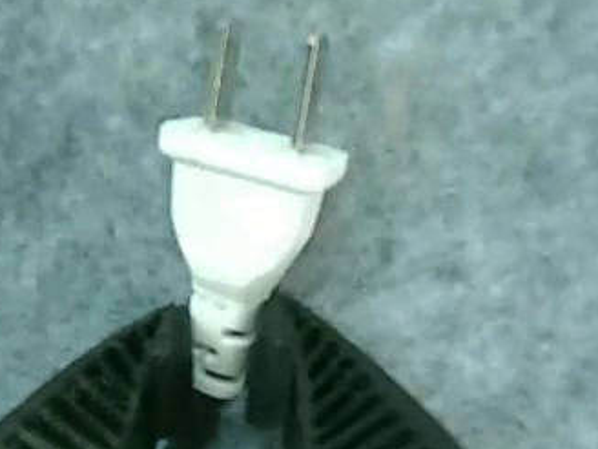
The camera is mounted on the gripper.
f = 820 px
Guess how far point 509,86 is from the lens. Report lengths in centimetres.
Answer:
10.3cm.
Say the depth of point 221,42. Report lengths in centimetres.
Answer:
10.7cm.
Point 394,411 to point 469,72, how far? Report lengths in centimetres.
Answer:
4.3cm.
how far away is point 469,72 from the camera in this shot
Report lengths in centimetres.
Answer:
10.3cm.
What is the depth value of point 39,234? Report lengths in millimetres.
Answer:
120mm.
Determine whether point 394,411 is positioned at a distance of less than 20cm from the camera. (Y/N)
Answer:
Y.
